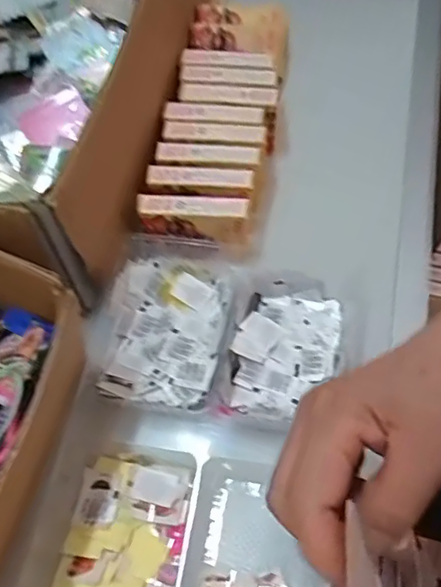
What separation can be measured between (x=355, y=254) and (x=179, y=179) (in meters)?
0.60

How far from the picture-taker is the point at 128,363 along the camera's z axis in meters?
0.45

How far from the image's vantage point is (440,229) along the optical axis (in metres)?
0.75

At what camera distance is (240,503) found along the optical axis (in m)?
0.41

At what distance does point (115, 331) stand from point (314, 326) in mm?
167

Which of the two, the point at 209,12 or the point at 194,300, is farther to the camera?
the point at 209,12

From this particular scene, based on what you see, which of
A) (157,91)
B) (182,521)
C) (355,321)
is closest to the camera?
(182,521)

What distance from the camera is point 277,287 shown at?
0.48 metres

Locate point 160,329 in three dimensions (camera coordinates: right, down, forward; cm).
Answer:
(-5.0, 3.1, 46.2)

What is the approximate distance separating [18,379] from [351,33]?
0.66 meters

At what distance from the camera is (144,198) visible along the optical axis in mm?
474

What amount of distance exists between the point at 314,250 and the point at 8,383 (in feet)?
2.47

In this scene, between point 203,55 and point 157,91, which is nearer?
point 157,91

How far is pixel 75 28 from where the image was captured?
1.826ft

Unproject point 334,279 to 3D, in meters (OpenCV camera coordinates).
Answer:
(0.214, -0.024, 1.037)

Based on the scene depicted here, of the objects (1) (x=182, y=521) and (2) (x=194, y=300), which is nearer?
(1) (x=182, y=521)

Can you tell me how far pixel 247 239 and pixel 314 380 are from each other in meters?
0.16

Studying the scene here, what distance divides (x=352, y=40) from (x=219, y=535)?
0.67m

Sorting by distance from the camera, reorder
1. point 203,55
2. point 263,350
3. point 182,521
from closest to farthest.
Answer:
point 182,521 → point 263,350 → point 203,55

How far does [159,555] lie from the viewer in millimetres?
386

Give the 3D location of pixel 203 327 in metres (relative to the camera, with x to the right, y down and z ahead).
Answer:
(-0.014, 0.029, 0.459)

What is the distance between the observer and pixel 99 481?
1.336 ft

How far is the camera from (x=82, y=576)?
370 mm
